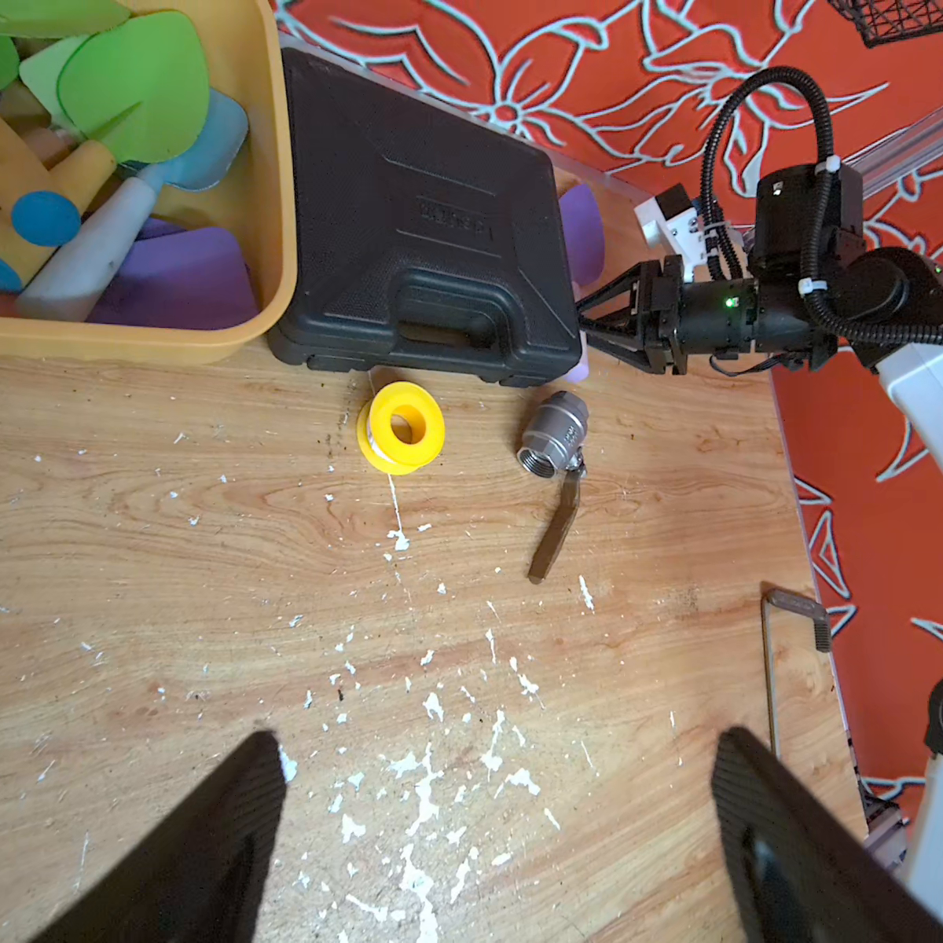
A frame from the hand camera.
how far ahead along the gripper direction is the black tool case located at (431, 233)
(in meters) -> 0.327m
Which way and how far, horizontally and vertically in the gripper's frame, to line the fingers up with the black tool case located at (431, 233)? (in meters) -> Left 0.043m, up 0.052m
